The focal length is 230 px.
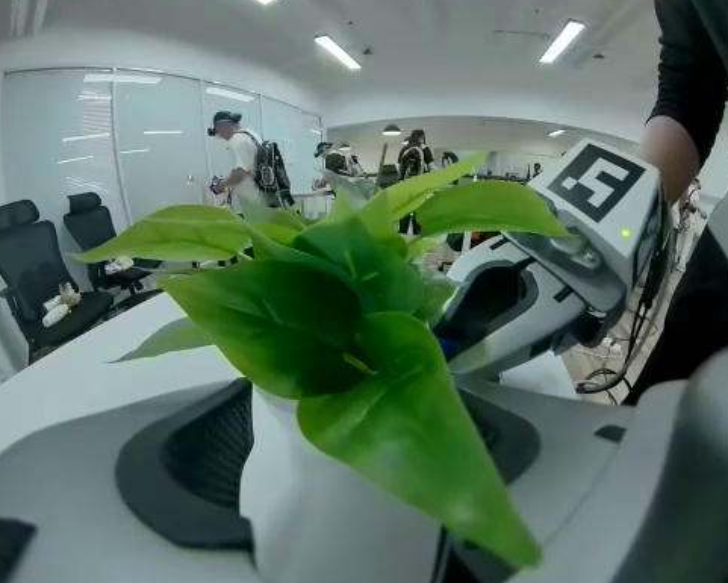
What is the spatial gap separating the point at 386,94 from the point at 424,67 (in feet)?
3.04

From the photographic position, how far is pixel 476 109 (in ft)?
11.41

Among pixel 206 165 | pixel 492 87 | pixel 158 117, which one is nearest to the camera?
pixel 158 117

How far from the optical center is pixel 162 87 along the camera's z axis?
50.11 inches

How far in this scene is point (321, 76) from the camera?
3488mm

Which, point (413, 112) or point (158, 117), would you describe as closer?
point (158, 117)

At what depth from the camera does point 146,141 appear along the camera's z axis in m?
1.37

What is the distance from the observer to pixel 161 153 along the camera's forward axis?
1571 mm

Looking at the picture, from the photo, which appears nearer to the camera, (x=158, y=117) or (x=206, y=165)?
(x=158, y=117)

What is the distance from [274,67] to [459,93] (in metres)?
3.40

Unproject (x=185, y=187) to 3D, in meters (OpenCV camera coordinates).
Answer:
(-2.008, -1.171, 1.959)

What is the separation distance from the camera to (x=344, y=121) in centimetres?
424.2

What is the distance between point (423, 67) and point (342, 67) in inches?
61.39

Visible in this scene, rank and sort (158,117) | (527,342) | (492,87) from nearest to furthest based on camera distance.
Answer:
(527,342), (158,117), (492,87)

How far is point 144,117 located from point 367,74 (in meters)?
4.12

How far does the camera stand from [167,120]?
1489 mm

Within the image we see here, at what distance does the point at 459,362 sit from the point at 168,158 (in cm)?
299.0

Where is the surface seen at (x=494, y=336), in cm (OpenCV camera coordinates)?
(7.8, 2.8, 13.2)

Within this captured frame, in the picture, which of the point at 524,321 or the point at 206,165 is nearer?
the point at 524,321

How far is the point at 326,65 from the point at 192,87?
2.79 meters

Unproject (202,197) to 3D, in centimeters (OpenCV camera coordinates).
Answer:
(-193.3, -111.7, 219.4)

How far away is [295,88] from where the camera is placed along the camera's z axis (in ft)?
10.38

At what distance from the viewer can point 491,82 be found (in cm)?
305.9
